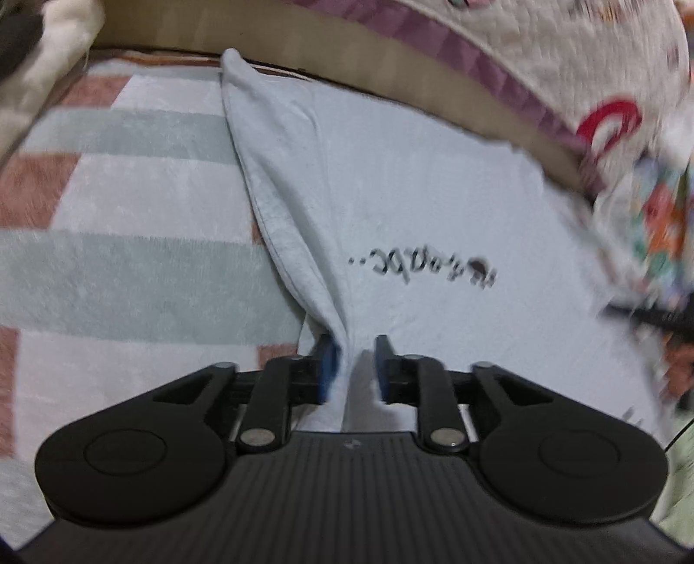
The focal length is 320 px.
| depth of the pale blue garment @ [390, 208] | 259 millimetres |
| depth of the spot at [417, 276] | 224 millimetres |
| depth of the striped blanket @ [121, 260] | 142 millimetres |
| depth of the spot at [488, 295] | 249 millimetres |
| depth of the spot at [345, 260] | 204 millimetres |
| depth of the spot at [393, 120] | 366 millimetres |
